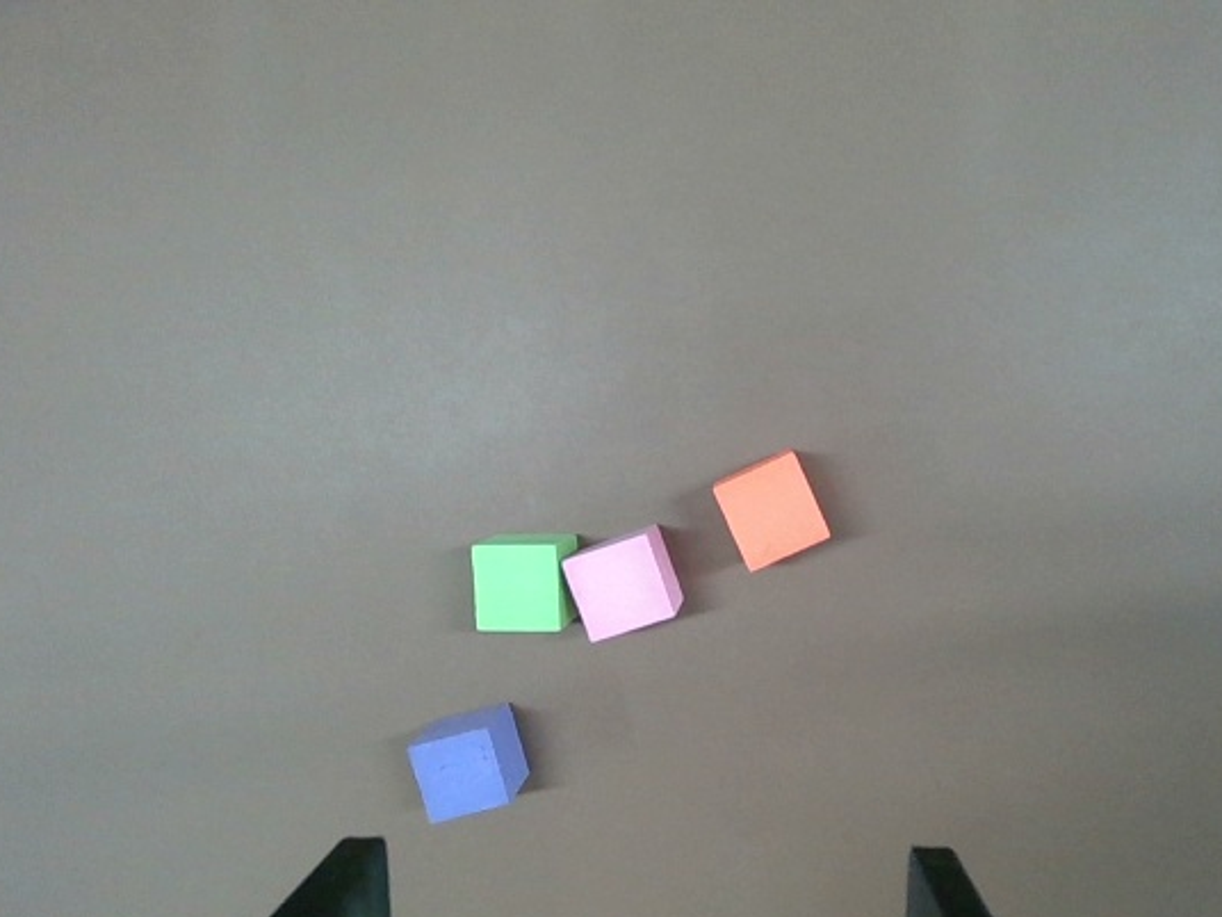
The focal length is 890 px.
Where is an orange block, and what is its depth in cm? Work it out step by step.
Location: (767, 500)
Edges: (751, 465), (791, 555)
Size in the image = √((791 - 751)² + (555 - 465)²) = 98 px
Real size ≈ 6.6 cm
Depth = focal length × real size / size in the image = 890 × 6.6 / 98 = 59.9 cm
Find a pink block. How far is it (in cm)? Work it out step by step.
Location: (623, 580)
Edges: (608, 541), (638, 627)
Size in the image = √((638 - 608)² + (627 - 541)²) = 91 px
Real size ≈ 6.3 cm
Depth = focal length × real size / size in the image = 890 × 6.3 / 91 = 61.6 cm
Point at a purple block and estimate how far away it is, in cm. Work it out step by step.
Location: (466, 758)
Edges: (416, 776), (522, 749)
Size in the image = √((522 - 416)² + (776 - 749)²) = 109 px
Real size ≈ 7.8 cm
Depth = focal length × real size / size in the image = 890 × 7.8 / 109 = 63.7 cm
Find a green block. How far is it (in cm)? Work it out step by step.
Location: (523, 594)
Edges: (475, 582), (564, 582)
Size in the image = 564 - 475 = 89 px
Real size ≈ 6.3 cm
Depth = focal length × real size / size in the image = 890 × 6.3 / 89 = 63.0 cm
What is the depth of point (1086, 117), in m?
0.61
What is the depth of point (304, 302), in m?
0.65
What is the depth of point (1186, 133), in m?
0.61
